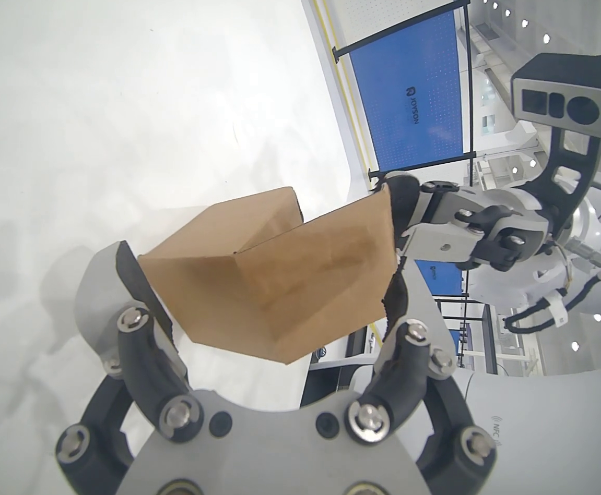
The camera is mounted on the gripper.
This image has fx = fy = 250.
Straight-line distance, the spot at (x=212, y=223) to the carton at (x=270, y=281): 7 cm.
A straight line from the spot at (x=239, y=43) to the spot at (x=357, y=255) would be 27 cm long.
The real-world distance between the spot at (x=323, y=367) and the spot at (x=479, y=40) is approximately 682 cm.
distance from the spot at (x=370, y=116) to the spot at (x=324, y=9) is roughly 112 cm
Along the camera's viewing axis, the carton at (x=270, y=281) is 11 cm out.
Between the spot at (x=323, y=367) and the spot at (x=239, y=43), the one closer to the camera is the spot at (x=239, y=43).
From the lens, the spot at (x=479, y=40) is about 474 cm away.
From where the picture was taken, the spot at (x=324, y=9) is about 225 cm away.
